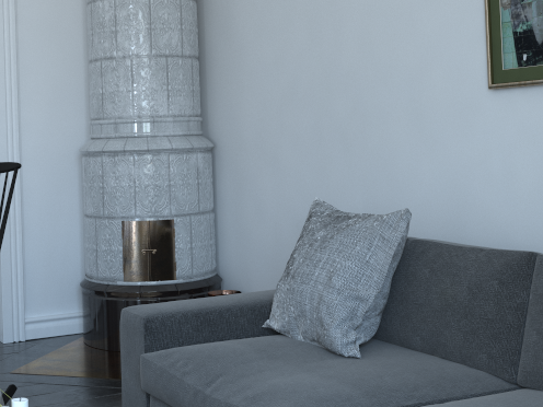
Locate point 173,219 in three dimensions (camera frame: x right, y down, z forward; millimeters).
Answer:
(-501, 81, 4935)

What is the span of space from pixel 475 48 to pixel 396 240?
812 mm

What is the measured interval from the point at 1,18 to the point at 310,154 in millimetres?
1921

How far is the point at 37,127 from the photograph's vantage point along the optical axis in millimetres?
5241

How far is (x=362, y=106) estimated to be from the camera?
13.4 ft

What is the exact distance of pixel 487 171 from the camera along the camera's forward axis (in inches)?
138

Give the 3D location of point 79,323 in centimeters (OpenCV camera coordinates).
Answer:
(-108, 67, 541)

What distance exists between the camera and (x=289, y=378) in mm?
2854

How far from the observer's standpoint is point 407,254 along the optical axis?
3.30 m

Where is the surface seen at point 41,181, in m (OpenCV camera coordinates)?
(-1.28, -0.12, 5.27)

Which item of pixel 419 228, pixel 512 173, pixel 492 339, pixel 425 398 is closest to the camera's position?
pixel 425 398

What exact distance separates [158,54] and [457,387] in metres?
2.69

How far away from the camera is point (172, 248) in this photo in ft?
16.2

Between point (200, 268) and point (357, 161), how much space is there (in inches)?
50.5

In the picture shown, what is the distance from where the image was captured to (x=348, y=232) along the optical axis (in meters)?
3.26

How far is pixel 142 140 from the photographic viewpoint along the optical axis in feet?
16.0

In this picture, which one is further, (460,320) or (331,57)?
(331,57)

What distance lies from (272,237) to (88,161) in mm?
1063

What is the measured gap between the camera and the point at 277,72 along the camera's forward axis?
464 centimetres

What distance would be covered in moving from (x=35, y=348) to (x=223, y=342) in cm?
209

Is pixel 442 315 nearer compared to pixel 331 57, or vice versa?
pixel 442 315

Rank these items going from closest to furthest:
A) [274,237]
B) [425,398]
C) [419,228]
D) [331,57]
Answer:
[425,398] → [419,228] → [331,57] → [274,237]
